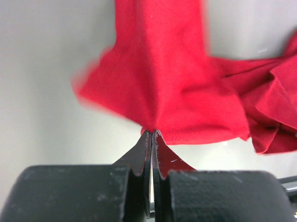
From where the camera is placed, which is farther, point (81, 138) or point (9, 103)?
point (81, 138)

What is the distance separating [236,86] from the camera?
0.979ft

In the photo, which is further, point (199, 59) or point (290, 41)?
point (290, 41)

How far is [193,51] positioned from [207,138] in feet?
0.434

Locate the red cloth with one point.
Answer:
(157, 92)

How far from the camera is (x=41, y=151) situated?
0.894 feet

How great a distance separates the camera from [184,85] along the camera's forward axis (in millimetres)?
266

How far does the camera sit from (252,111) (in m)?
0.278

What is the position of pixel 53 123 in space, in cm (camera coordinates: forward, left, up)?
(26.4, 14.4, -1.8)

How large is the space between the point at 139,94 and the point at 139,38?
0.071m

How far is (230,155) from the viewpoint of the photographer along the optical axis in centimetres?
38.5

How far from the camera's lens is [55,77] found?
24.6 cm

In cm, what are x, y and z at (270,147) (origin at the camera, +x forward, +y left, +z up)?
(27.5, -18.4, -5.5)

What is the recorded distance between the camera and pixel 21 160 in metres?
0.268

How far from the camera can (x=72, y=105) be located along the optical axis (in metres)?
0.264

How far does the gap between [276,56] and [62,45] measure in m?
0.366

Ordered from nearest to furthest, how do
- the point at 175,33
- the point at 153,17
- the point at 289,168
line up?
1. the point at 153,17
2. the point at 175,33
3. the point at 289,168

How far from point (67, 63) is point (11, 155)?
160 millimetres
